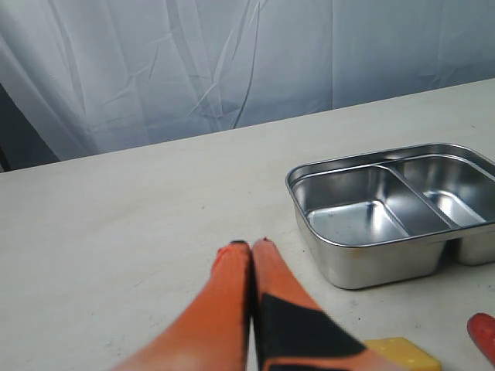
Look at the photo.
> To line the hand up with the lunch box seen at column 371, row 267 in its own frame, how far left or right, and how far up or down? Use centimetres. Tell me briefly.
It's 10.5 cm right and 12.1 cm down.
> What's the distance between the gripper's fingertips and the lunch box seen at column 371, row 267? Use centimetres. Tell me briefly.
Something like 23.6 cm.
